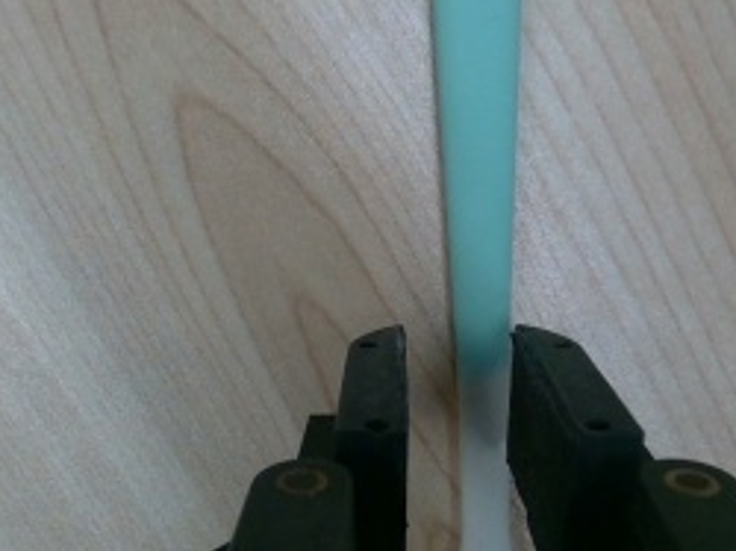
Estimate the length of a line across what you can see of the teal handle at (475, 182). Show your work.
Actual size ≈ 1.1 cm
Edges: (446, 182), (513, 182)
Size in pixels = 513 − 446 = 67 px
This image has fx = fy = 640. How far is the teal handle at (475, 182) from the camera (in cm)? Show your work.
Distance = focal length × actual size / size in pixels = 640 × 1.1 / 67 = 10.5 cm
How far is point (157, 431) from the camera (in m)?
0.114
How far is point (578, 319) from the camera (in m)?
0.114
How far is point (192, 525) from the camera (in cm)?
11.8
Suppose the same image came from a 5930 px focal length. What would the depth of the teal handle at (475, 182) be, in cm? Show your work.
Distance = focal length × actual size / size in pixels = 5930 × 1.1 / 67 = 97.4 cm
